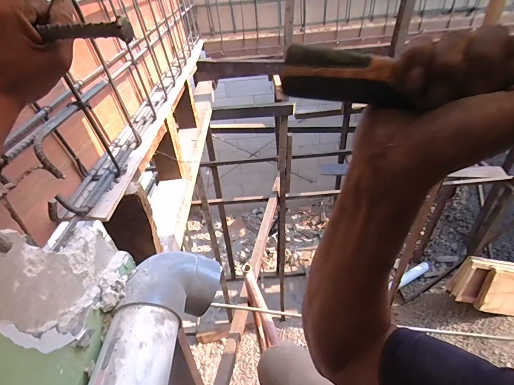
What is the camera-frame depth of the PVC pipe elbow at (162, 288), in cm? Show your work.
Edge pixels: (125, 285), (220, 285)
Physical span across the line of sight ≈ 18.9 cm
Span in the image = 220 - 125 = 95 px
Focal length ≈ 300 px
Depth = focal length * physical span / span in the image = 300 * 18.9 / 95 = 59.7 cm
